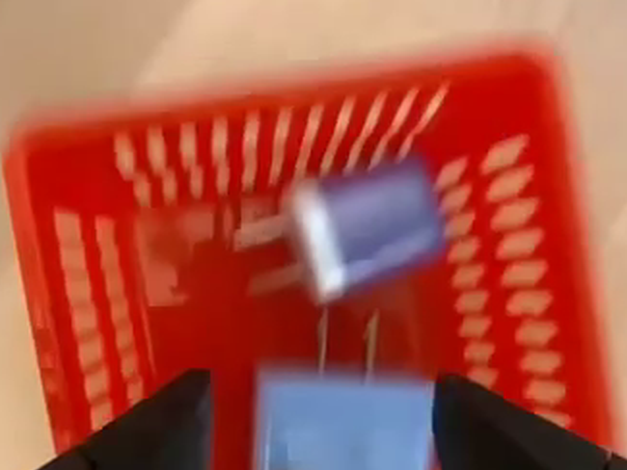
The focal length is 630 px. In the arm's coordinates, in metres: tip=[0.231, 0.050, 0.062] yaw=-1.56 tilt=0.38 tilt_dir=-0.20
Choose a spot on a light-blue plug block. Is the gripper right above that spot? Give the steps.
Light-blue plug block: pixel (344, 424)
Where the gripper would land: (289, 372)
Gap right in the picture ≈ 0.013 m
Gap up in the picture ≈ -0.012 m
Picture right, in the arm's axes = (cos(yaw), sin(yaw)) = (cos(-1.56), sin(-1.56)) = (0.011, -1.000)
Picture up, in the arm's axes = (-sin(yaw), cos(yaw)) = (1.000, 0.011)
Move = gap right × picture right + gap up × picture up = 0.013 × (0.011, -1.000) + (-0.012) × (1.000, 0.011) = (-0.012, -0.013) m
Goal = tip + move = (0.231, 0.050) + (-0.012, -0.013) = (0.219, 0.037) m
Length of the move = √((-0.012)² + (-0.013)²) = 0.018 m
Lined up (within 0.02 m)? 0.018 < 0.02, so yes
